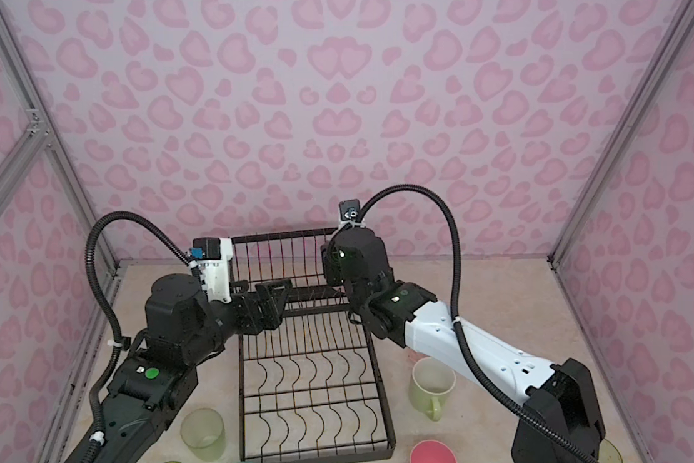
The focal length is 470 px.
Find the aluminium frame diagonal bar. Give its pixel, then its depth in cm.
(32, 143), 88.6 cm
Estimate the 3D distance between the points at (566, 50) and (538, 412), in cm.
73.7
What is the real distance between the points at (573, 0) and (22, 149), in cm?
102.5
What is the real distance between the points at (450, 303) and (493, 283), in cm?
64.7
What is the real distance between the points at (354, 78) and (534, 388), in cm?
68.3
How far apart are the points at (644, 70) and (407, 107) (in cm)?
44.9
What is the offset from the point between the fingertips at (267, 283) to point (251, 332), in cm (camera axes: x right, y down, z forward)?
-1.6, 7.2, -8.2
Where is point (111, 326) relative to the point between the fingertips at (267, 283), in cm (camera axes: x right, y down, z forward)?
-18.1, 6.0, -15.5
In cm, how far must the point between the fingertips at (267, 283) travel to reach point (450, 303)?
28.2
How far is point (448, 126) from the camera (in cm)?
98.7
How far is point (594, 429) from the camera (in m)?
0.530
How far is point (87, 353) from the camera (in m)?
1.090
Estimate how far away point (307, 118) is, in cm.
97.1
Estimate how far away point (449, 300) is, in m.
0.616
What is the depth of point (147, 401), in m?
0.515
